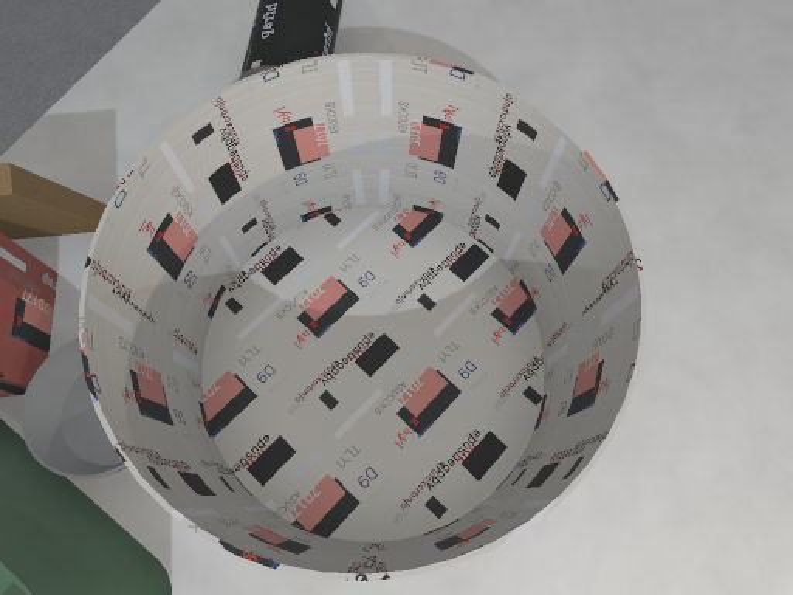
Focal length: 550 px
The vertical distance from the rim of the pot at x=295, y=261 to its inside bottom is 15.0 centimetres.
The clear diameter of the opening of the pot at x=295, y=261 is 24.4 centimetres.
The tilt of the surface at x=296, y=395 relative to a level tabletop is 0 degrees.
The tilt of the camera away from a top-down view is 21 degrees.
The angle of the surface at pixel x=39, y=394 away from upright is 13 degrees.
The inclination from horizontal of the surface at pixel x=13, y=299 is 90 degrees.
